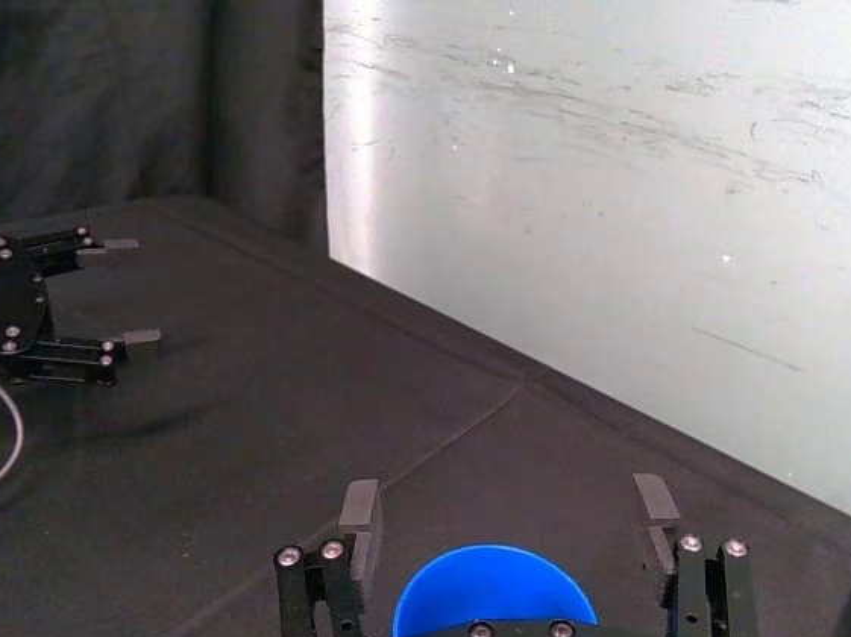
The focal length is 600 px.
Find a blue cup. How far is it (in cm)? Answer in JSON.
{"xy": [492, 596], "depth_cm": 21.9}
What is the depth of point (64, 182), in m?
0.693
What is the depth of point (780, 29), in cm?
52.0
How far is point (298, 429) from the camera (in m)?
0.410
